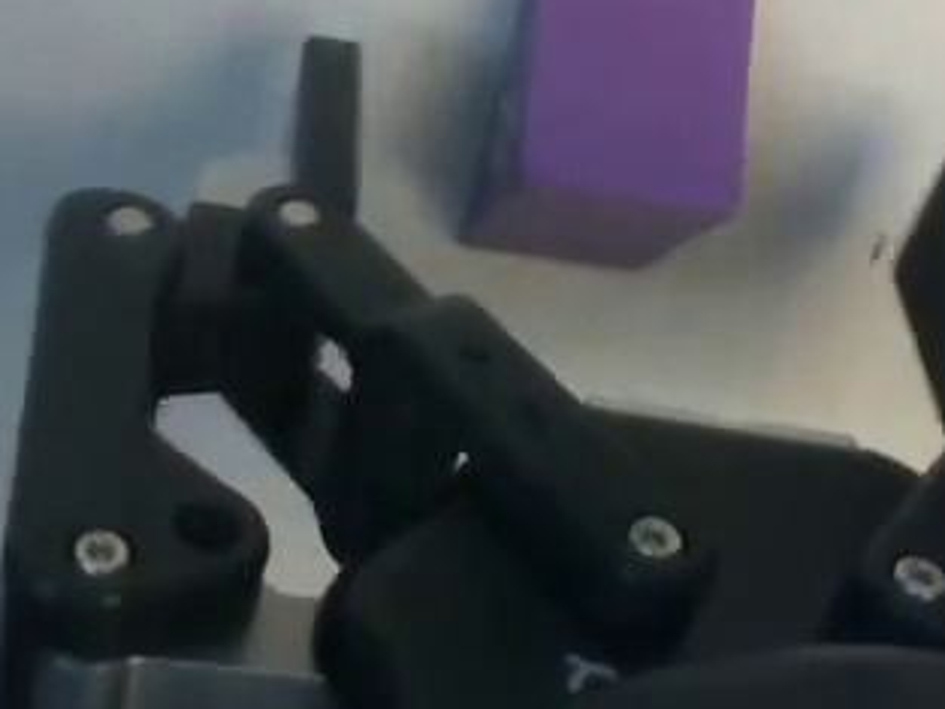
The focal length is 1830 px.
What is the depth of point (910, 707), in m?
0.116
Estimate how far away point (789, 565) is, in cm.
14.4
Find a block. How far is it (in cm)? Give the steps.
Pixel: (620, 67)
Edges: (515, 59), (747, 96)
Size in pixels = √((747 − 515)² + (96 − 59)²) = 235 px
True size ≈ 3.0 cm
Depth = focal length × true size ÷ size in pixels = 1830 × 3.0 ÷ 235 = 23.4 cm
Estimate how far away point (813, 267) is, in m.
0.276
